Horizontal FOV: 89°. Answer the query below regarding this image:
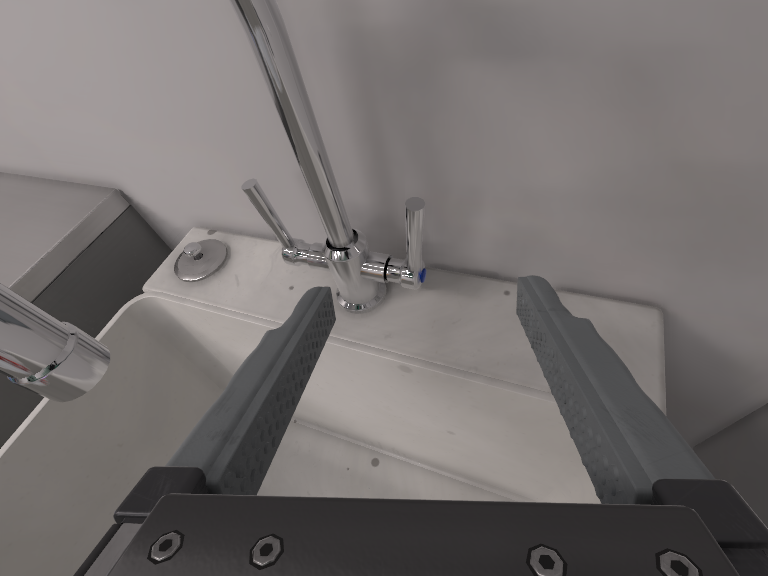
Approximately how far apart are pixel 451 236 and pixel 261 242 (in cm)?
24.7

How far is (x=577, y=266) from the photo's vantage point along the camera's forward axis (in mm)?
351

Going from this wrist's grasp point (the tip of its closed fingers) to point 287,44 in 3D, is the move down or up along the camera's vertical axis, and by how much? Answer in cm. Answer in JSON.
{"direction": "up", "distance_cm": 14.2}

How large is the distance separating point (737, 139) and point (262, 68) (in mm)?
280

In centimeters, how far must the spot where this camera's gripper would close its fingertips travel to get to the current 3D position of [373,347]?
21.4

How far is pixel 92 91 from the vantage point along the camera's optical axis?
1.290ft

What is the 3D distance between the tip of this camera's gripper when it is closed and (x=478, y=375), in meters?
0.197

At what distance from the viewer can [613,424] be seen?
0.269ft

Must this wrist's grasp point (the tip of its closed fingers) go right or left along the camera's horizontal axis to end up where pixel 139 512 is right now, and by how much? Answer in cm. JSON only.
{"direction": "left", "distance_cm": 6.1}

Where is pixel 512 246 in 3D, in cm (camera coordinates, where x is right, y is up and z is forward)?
(11.9, 3.8, 36.0)

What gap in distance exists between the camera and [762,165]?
234mm

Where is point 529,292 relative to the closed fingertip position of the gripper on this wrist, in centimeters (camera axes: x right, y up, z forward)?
(3.7, 0.3, -2.4)

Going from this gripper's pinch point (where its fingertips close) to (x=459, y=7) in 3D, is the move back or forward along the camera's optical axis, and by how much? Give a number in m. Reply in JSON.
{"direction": "forward", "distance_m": 0.056}

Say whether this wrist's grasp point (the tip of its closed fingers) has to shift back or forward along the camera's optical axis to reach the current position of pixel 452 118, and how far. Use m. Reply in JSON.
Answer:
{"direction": "forward", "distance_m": 0.112}

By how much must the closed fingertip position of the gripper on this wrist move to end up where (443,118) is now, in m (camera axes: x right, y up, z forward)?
(0.027, 0.128, 0.115)

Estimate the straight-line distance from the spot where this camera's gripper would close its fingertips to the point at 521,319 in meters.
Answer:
0.041

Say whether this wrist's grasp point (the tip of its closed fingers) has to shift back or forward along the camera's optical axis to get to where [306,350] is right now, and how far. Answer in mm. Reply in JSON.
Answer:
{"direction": "back", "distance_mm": 35}

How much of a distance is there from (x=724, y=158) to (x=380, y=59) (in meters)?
0.226

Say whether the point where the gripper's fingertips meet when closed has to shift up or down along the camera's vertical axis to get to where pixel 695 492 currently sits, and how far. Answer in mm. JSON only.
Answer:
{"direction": "down", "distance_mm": 29}

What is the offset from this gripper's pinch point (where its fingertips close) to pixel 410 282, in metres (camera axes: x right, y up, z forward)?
(0.007, 0.010, 0.175)
